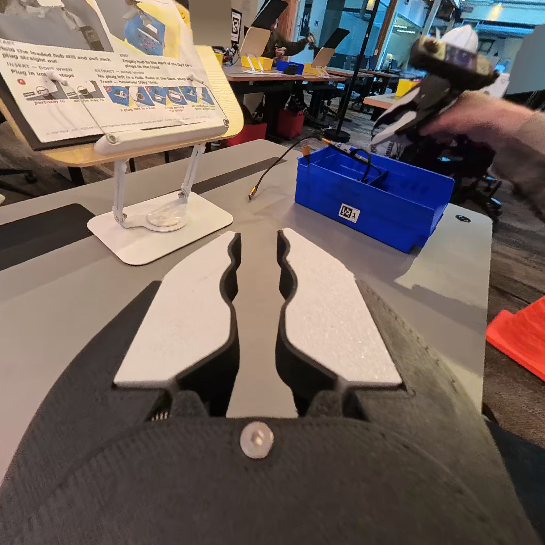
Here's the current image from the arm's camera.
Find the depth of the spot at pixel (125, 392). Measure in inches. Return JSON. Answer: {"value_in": 2.4}
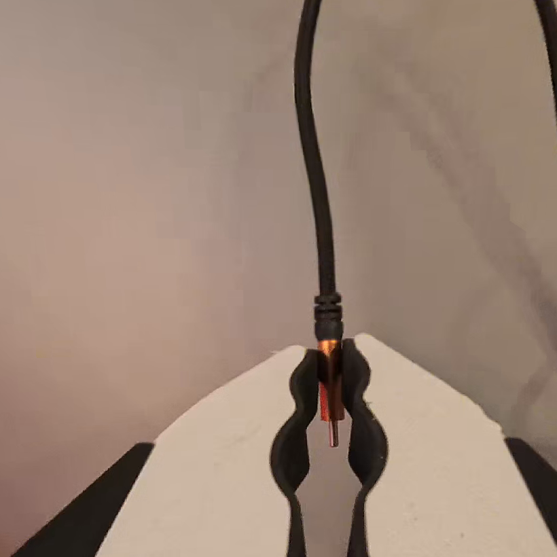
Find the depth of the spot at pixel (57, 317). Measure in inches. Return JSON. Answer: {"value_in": 7.8}
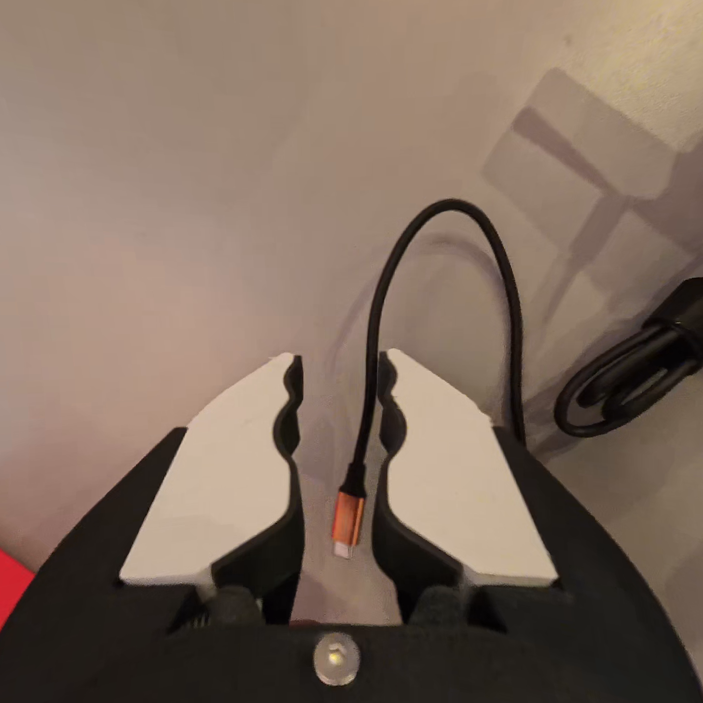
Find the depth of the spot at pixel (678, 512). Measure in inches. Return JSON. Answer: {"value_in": 6.7}
